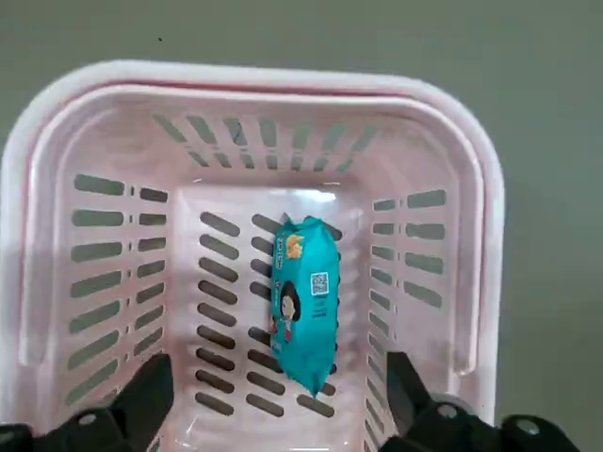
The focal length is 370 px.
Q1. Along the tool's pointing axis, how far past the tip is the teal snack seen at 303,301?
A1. about 9.0 cm

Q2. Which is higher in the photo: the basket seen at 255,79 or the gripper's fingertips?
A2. the basket seen at 255,79

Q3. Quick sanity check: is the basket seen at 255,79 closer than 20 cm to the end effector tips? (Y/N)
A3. Y

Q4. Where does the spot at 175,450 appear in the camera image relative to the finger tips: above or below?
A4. below

